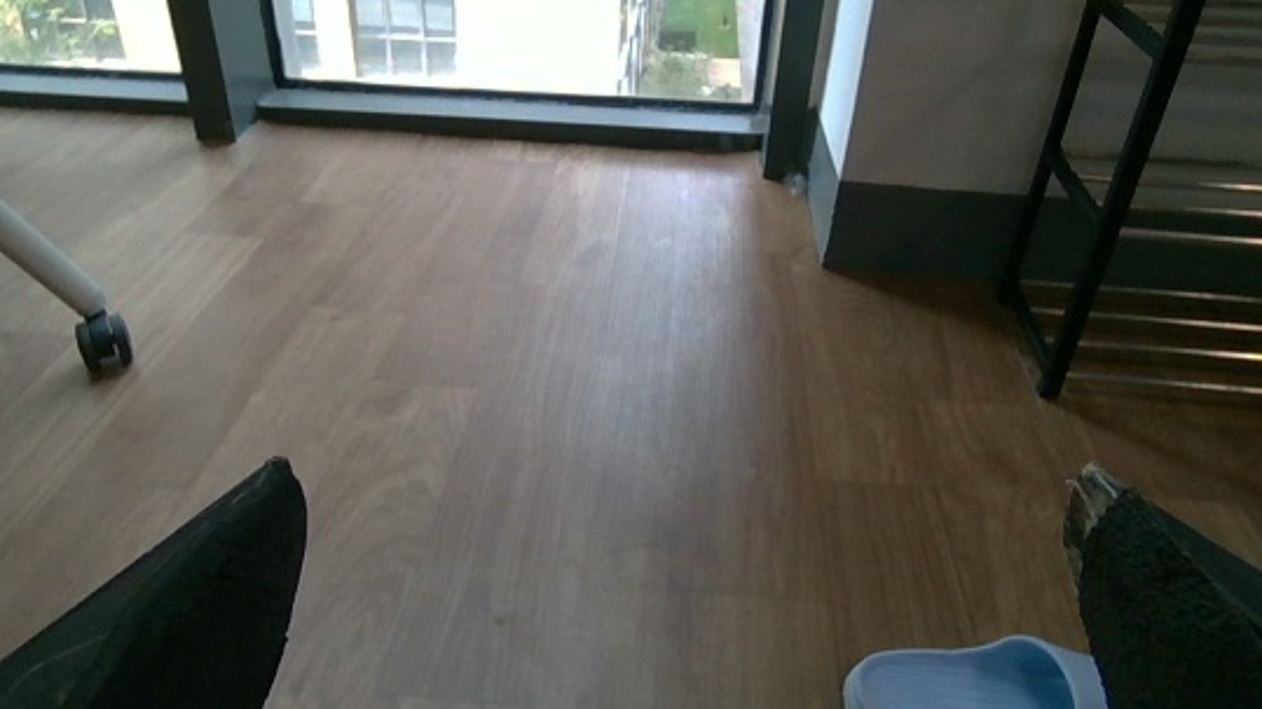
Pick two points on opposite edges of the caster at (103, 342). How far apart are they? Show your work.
Physical span ≈ 5.9 cm
Edges: (94, 317), (116, 373)
Span in pixels = sqrt((116 - 94)^2 + (373 - 317)^2) = 60 px
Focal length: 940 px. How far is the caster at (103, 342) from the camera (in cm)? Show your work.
Depth = focal length * physical span / span in pixels = 940 * 5.9 / 60 = 92.4 cm
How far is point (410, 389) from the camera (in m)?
0.89
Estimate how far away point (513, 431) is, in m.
0.84
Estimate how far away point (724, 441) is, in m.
0.83
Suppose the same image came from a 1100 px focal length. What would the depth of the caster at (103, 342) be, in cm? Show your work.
Depth = focal length * physical span / span in pixels = 1100 * 5.9 / 60 = 108.2 cm
